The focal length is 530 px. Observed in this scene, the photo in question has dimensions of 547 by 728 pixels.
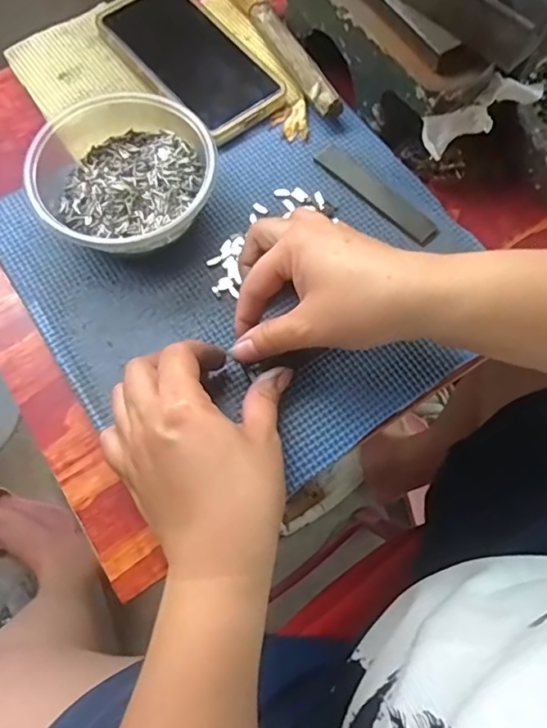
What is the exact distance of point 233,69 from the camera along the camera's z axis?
40.3 cm

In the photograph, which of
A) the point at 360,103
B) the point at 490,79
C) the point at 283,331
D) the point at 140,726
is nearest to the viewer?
the point at 140,726

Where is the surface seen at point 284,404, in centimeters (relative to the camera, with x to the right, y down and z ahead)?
(0.7, 2.4, 31.8)

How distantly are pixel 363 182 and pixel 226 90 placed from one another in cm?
12.3

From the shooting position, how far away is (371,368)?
0.331 meters

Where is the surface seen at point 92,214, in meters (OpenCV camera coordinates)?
(-0.117, -0.097, 0.347)

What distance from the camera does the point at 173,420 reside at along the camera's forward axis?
9.98 inches

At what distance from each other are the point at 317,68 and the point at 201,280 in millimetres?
182

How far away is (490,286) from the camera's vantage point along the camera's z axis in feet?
0.809

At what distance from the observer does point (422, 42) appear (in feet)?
1.075

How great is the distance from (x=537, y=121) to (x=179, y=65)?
0.260 meters

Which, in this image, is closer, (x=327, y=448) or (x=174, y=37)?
(x=327, y=448)

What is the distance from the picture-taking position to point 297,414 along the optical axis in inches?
12.50

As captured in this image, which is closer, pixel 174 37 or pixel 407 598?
pixel 407 598

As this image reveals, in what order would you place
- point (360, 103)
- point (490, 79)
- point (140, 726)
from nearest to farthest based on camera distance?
point (140, 726)
point (490, 79)
point (360, 103)

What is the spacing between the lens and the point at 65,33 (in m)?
0.435

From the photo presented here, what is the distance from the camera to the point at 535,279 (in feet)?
0.802

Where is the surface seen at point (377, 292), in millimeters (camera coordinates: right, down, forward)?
(50, -34, 257)

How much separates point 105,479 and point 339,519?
2.649 feet

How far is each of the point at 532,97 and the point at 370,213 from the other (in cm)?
12.5

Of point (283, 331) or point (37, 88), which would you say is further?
point (37, 88)

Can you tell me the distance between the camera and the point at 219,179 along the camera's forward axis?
379mm

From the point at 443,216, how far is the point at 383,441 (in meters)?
0.517
